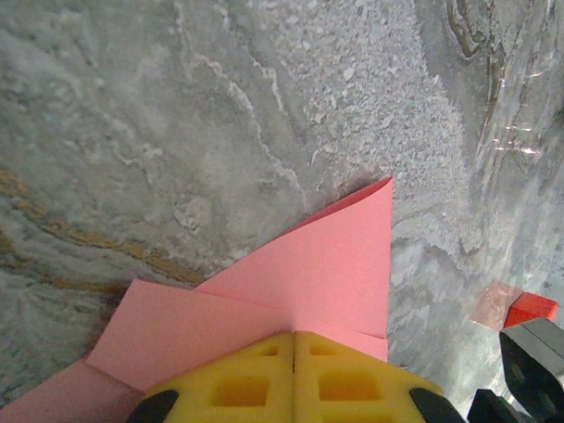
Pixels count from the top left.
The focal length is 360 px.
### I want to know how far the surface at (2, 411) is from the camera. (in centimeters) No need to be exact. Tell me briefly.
The distance from the camera to the surface at (2, 411) is 5 centimeters.

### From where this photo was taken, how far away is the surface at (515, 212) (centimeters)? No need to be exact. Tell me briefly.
The distance from the camera to the surface at (515, 212) is 25 centimeters.

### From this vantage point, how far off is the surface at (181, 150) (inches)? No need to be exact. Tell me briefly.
Along the camera's viewing axis, the surface at (181, 150) is 2 inches out.

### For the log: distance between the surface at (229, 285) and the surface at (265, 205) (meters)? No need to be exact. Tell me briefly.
Measured in 3D, the distance from the surface at (229, 285) to the surface at (265, 205) is 0.02 meters.

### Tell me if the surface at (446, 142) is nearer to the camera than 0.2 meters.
Yes.

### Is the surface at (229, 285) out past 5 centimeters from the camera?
Yes.

